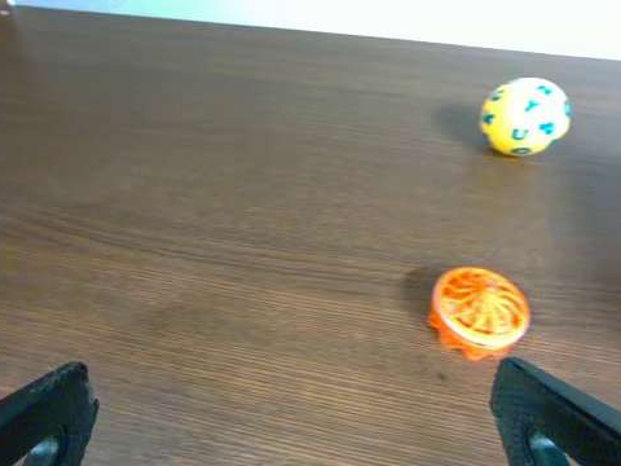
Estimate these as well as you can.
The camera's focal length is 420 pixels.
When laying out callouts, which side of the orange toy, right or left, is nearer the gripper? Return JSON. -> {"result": "left"}
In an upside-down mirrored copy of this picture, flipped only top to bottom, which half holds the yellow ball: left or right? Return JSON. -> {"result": "right"}
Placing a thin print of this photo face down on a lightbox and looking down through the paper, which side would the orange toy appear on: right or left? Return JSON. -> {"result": "left"}
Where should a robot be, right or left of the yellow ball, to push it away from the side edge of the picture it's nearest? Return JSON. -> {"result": "right"}
